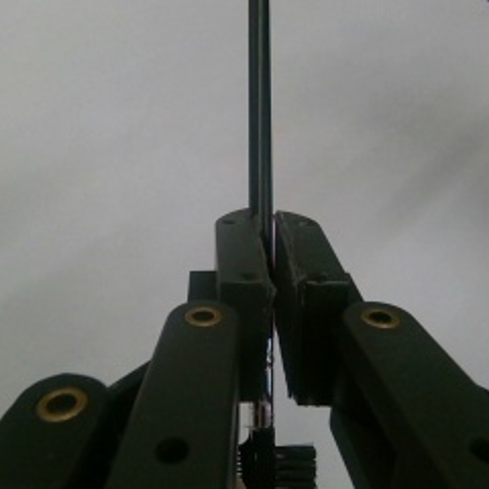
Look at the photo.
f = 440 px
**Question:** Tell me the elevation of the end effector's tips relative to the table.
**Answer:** 0.075 m

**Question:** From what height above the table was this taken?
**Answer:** 0.171 m

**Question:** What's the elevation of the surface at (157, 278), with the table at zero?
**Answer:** 0.000 m

